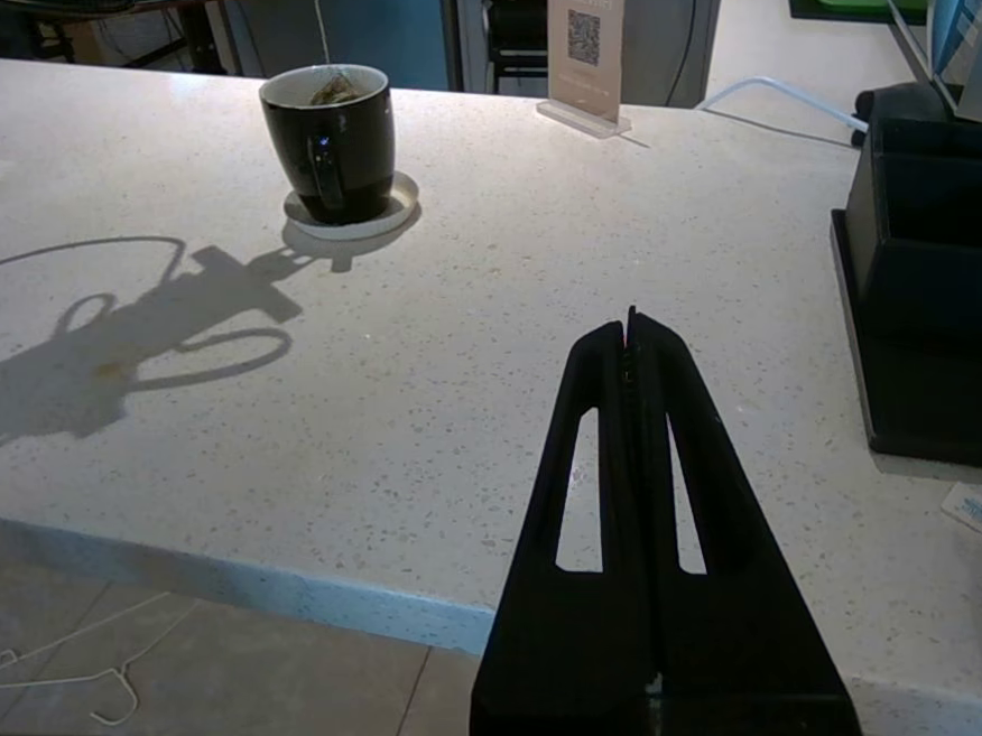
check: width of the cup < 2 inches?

no

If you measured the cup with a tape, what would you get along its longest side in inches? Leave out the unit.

4.6

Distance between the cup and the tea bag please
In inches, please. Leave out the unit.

2.2

